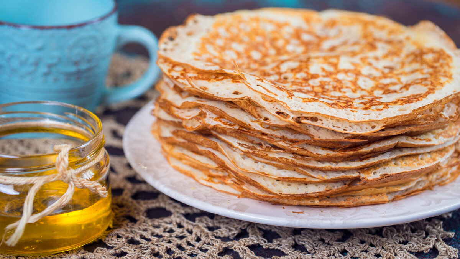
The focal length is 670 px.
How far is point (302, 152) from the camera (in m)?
0.419
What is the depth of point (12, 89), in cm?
53.9
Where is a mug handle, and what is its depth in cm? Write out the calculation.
Location: (149, 73)
Opposite edges: (127, 99), (144, 28)
Size in pixels = sqrt((144 - 127)^2 + (99 - 28)^2) = 73 px
Physical size ≈ 6.5 cm
Distance = focal length * physical size / size in pixels = 670 * 6.5 / 73 = 59.7 cm
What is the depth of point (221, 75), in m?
0.444
